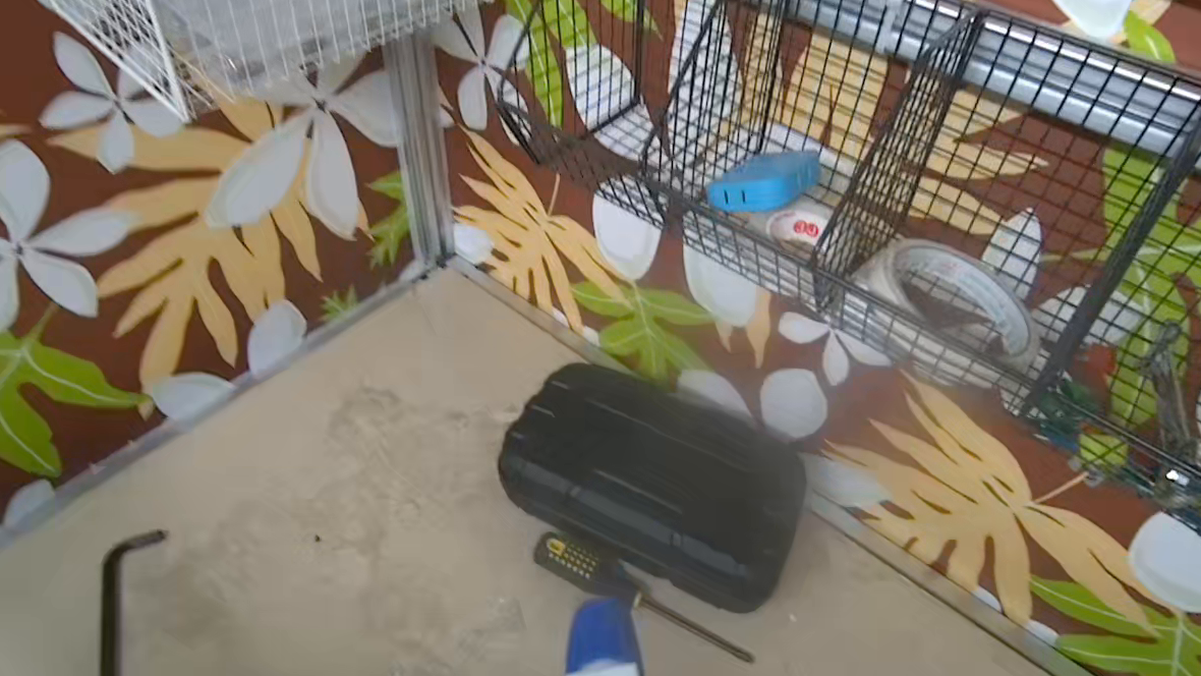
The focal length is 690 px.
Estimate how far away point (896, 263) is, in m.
0.385
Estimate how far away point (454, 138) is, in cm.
75.4
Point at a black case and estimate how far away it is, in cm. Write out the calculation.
Location: (653, 475)
Edge pixels: (524, 410), (790, 544)
Size in pixels = sqrt((790 - 524)^2 + (544 - 410)^2) = 298 px
Physical size: about 24.3 cm
Distance = focal length * physical size / size in pixels = 690 * 24.3 / 298 = 56.3 cm
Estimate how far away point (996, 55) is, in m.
0.359
